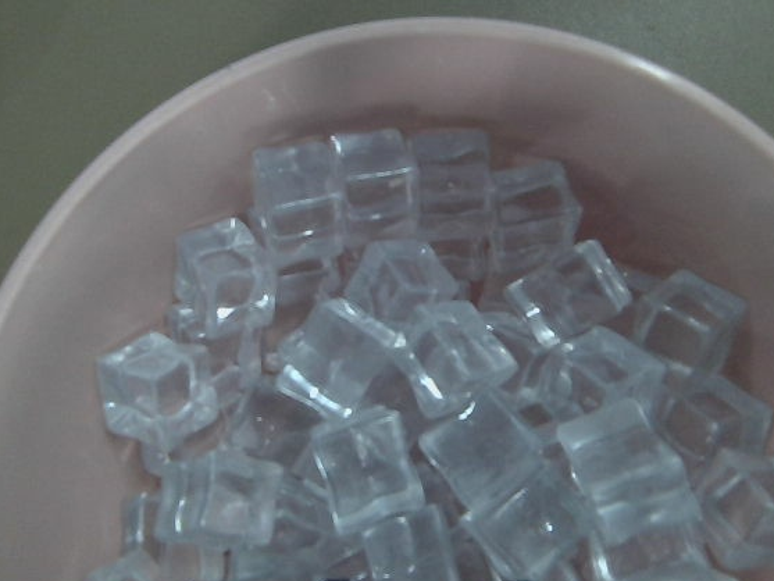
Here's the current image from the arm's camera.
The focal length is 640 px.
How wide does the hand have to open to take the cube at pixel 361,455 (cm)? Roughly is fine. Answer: 2 centimetres
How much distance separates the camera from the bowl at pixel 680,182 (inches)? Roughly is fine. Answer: 6 inches
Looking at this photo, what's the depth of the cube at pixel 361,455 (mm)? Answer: 162 millimetres
